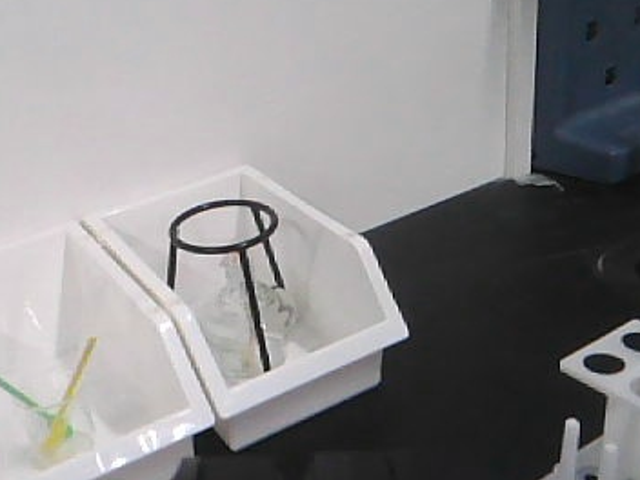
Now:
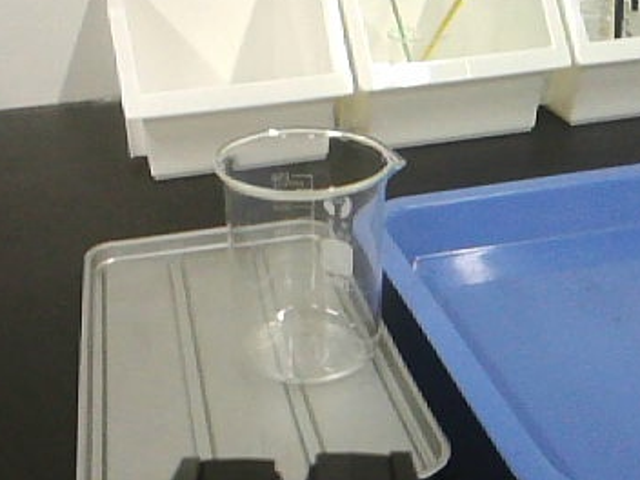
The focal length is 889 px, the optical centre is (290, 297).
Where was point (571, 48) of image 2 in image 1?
[212, 402]
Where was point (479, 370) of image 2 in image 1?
out of view
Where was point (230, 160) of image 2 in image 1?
out of view
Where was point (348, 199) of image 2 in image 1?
out of view
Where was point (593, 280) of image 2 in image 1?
out of view
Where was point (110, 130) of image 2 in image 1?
out of view
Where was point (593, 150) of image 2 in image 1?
out of view
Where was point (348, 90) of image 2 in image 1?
out of view
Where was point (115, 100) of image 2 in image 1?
out of view
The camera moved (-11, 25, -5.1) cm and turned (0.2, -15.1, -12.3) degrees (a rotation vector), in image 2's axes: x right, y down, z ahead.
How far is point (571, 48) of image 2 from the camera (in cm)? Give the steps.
Match in image 1: (212, 402)
Lens distortion: small
Without the rotation = (212, 402) rotated by (-0.2, 15.1, 12.3) degrees = (425, 412)
Parallax in y = 412 - 48 = 364 px
Pixels from centre = 412 - 297 = 115 px
Depth = (focal length · move down - pixels from centre · move ahead) / parallax = (889 · 25 - 115 · (-5.1)) / 364 = (22225 - (-586.5)) / 364 = 22811.5 / 364 = 62.7 cm
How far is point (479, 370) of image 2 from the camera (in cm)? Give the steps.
Match in image 1: out of view, so can't triangulate
Estimated depth ≈ 35.7 cm
